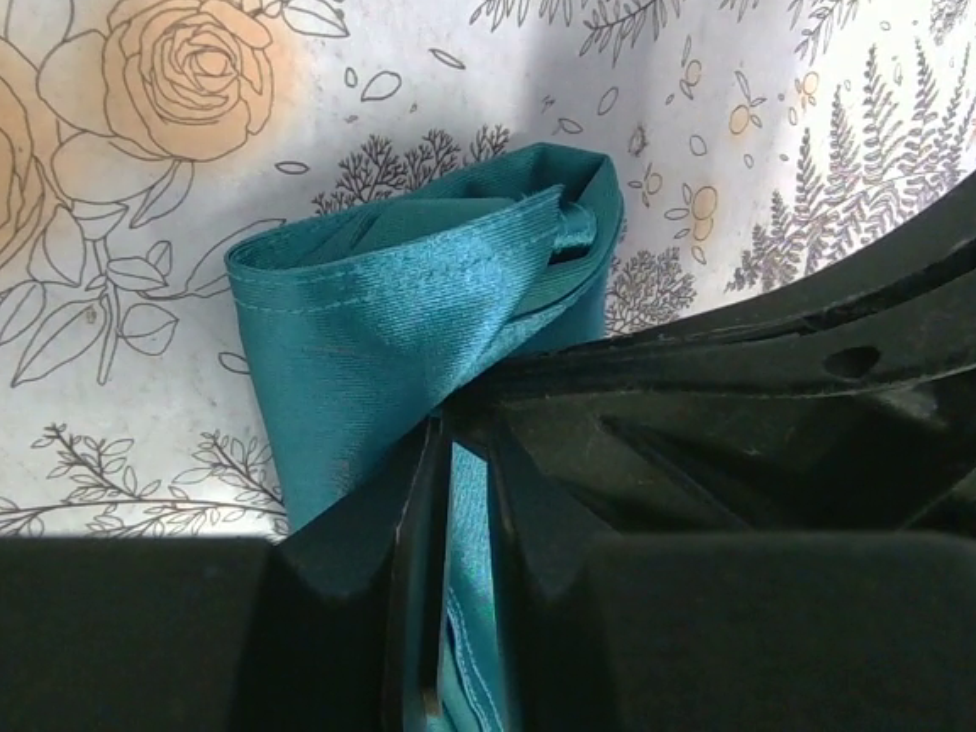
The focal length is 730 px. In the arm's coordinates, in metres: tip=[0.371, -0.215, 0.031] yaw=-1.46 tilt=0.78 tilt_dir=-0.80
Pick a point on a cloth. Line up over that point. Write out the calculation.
Cloth: pixel (393, 292)
Going straight down, the gripper lands at: (413, 389)
Offset right in the image ≈ -0.020 m
Offset up in the image ≈ 0.036 m
Image right, in the arm's axes = (cos(yaw), sin(yaw)) = (cos(-1.46), sin(-1.46)) = (0.111, -0.994)
Image up, in the arm's axes = (-sin(yaw), cos(yaw)) = (0.994, 0.111)
Move = offset right × image right + offset up × image up = -0.020 × (0.111, -0.994) + 0.036 × (0.994, 0.111) = (0.034, 0.024) m
Goal = tip + move = (0.371, -0.215) + (0.034, 0.024) = (0.405, -0.191) m
Length of the move = √(0.034² + 0.024²) = 0.042 m
Lined up before the move (within 0.02 m)? 0.042 ≥ 0.02, so no
